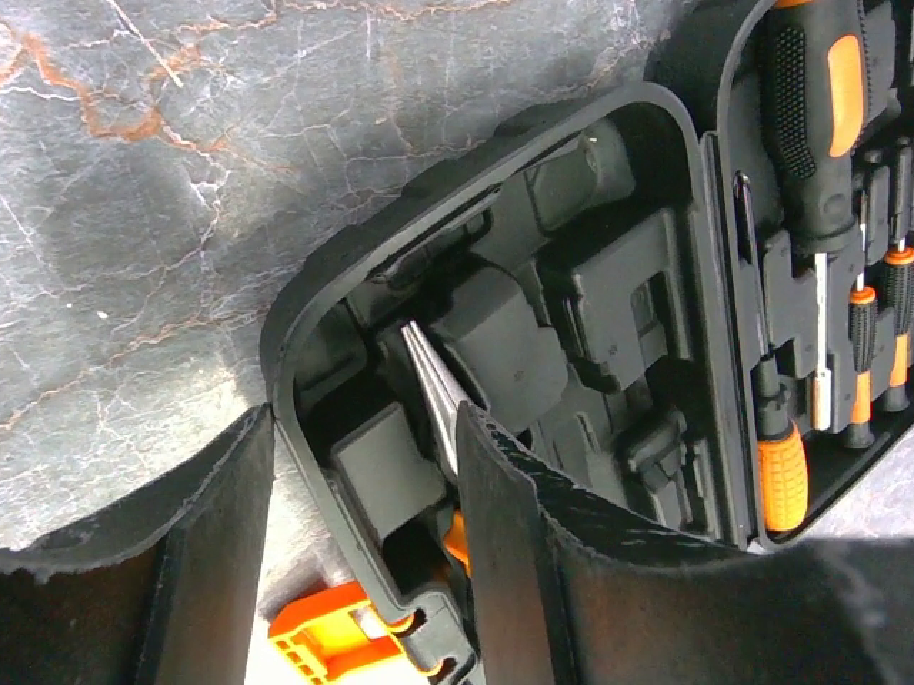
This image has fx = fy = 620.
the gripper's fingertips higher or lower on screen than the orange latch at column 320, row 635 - higher
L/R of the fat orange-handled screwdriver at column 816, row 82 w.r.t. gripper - right
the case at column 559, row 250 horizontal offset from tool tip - right: 2.3 inches
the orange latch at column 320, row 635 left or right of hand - left
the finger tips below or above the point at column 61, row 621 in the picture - above
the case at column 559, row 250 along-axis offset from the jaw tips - 2.4 inches
